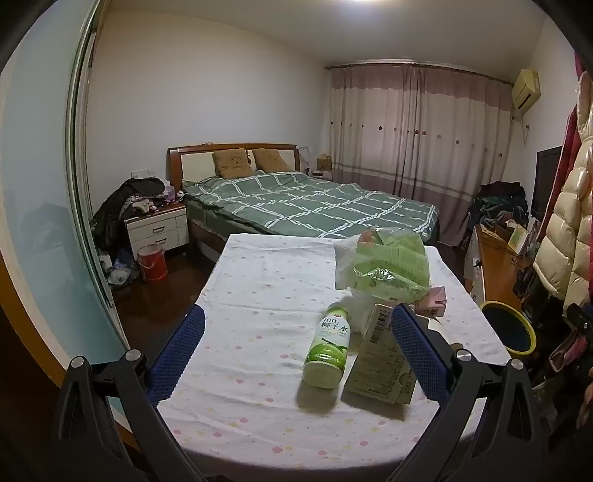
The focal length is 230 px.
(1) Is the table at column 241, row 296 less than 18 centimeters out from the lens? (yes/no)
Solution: no
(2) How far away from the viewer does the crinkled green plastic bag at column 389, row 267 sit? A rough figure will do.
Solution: Maybe 35 centimeters.
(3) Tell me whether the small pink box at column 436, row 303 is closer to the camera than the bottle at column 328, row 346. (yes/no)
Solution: no
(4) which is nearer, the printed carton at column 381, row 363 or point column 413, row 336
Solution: Point column 413, row 336 is closer.
